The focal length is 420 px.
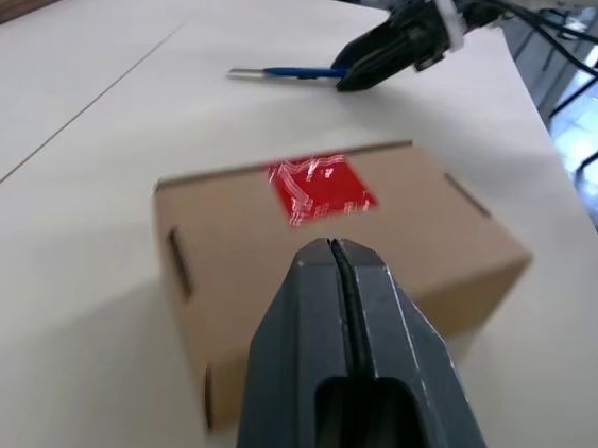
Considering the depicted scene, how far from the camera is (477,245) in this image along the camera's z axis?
0.604ft

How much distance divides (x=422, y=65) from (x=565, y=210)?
177mm

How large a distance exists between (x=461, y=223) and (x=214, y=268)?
0.115 meters

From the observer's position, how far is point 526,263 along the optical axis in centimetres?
18.5

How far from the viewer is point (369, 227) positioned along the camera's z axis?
185 millimetres

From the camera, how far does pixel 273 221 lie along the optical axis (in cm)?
18.2

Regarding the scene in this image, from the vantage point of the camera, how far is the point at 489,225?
0.195 metres

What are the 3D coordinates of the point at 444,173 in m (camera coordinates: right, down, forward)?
(0.078, -0.027, 0.223)

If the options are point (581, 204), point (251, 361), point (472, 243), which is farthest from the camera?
point (581, 204)

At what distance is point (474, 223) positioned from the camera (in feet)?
0.642

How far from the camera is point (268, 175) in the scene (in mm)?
205

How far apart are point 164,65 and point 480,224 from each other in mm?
348

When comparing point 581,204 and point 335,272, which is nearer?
point 335,272

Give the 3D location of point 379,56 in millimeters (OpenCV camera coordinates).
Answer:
(74, -154, 383)

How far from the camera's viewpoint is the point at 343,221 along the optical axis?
0.611 feet

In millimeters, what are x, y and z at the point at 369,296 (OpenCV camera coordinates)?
(11, 12, 67)

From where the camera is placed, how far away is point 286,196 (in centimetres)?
19.4

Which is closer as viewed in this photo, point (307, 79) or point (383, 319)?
point (383, 319)

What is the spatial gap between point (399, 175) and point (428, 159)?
2.6cm

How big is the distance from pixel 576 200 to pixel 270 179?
0.869ft

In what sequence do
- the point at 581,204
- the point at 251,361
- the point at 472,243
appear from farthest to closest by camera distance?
the point at 581,204
the point at 472,243
the point at 251,361

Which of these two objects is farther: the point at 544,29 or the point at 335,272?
the point at 544,29
